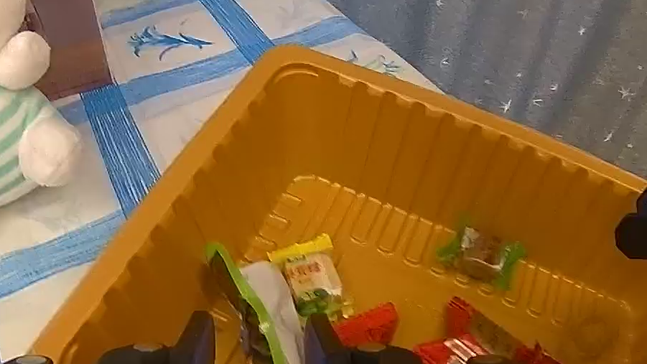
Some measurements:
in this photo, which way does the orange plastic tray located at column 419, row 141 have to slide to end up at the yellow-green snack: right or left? left
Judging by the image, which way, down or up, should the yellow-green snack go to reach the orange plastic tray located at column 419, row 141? up
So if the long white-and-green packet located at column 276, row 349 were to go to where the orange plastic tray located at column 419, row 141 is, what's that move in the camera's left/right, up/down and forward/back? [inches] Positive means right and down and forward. (+2.9, -3.5, +2.0)
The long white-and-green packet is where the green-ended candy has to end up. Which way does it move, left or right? left
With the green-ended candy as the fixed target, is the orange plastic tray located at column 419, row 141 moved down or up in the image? down
